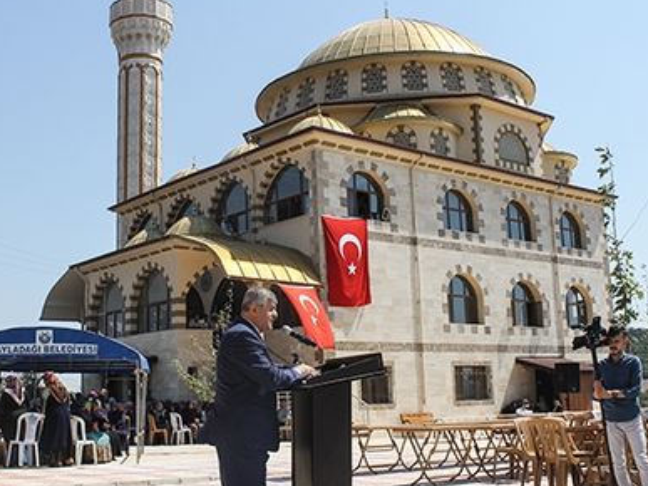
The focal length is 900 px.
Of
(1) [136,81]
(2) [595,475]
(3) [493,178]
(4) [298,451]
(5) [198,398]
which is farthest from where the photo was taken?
(1) [136,81]

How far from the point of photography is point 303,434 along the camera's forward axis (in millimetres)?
4747

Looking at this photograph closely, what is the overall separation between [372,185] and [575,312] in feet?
32.6

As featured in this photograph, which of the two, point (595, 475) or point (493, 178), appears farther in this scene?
point (493, 178)

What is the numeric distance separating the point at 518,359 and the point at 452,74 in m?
10.1

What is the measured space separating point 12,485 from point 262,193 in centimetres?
1478

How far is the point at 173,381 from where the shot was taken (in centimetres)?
2478

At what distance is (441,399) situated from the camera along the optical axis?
84.8ft

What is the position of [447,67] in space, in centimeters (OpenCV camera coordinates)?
(433, -612, 3131)

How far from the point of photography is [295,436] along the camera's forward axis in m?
4.79

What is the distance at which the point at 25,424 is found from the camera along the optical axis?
15722mm

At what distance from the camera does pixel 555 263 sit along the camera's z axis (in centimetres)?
3022

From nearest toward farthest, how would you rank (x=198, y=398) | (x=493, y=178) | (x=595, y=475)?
(x=595, y=475), (x=198, y=398), (x=493, y=178)

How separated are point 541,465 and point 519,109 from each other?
76.5 ft

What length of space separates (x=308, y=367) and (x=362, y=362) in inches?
11.1

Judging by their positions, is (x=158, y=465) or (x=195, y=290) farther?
(x=195, y=290)

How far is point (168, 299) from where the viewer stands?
25.5m

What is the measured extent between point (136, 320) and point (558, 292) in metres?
13.8

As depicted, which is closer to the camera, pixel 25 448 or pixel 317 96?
pixel 25 448

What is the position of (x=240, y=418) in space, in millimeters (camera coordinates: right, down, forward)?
(-451, 942, 4869)

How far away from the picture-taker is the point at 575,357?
99.1ft

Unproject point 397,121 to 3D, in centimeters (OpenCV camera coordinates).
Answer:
(235, -387, 2859)

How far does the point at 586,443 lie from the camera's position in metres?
9.81
